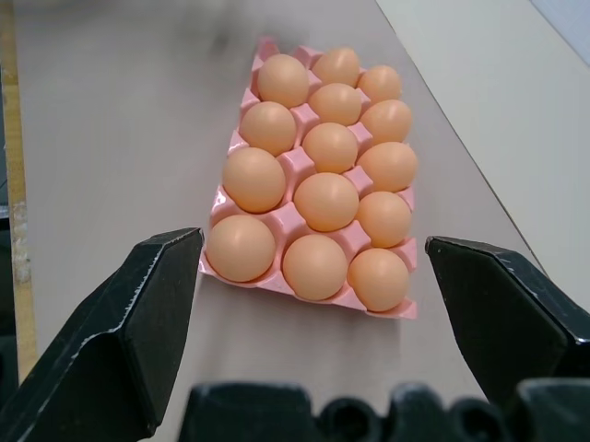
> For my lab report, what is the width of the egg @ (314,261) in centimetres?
roughly 3.6 cm
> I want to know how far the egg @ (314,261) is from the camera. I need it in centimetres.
roughly 20.8 cm
